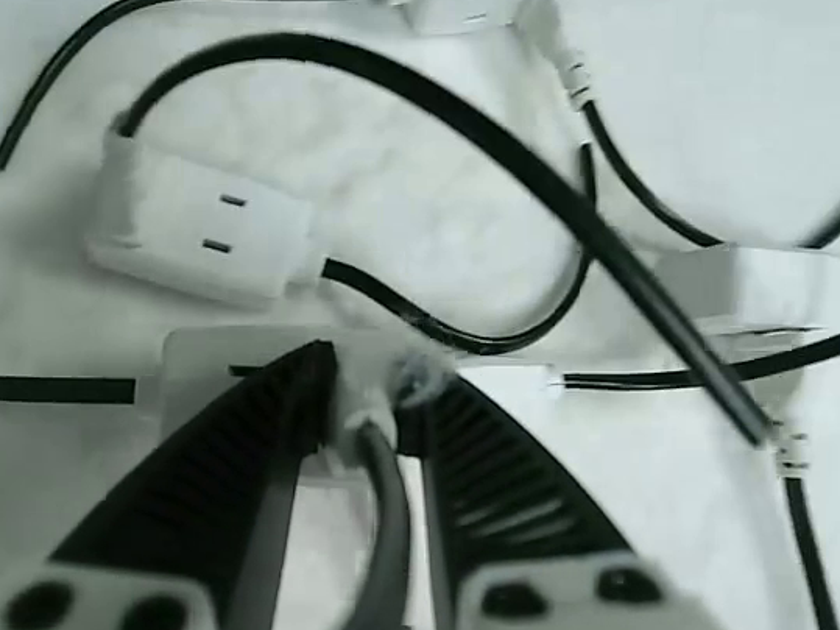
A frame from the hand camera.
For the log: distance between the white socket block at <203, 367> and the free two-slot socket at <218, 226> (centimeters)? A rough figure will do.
4 cm
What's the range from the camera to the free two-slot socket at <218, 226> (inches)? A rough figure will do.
7 in
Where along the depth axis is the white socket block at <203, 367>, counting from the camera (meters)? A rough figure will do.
0.15 m
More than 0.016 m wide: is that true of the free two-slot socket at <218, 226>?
yes
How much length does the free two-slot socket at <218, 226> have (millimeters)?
49 mm
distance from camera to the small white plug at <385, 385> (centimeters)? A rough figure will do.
12 cm
